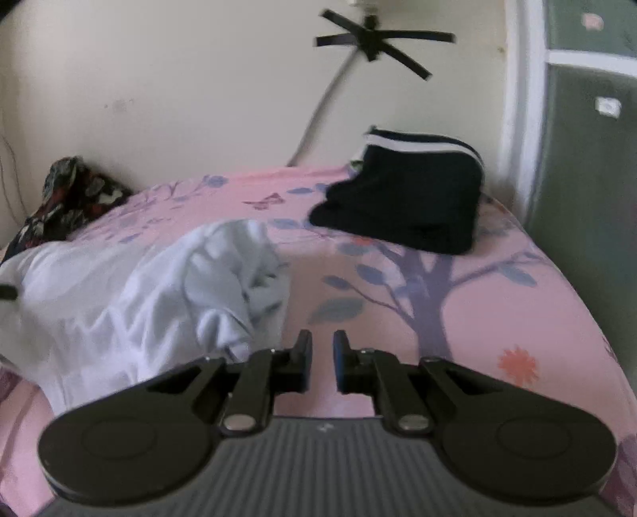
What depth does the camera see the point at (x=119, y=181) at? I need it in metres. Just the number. 0.541
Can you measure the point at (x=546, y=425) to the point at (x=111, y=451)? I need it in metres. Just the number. 0.091
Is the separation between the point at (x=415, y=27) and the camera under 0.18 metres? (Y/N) N
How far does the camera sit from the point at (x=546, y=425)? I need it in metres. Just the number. 0.045
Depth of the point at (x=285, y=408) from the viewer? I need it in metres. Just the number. 0.162
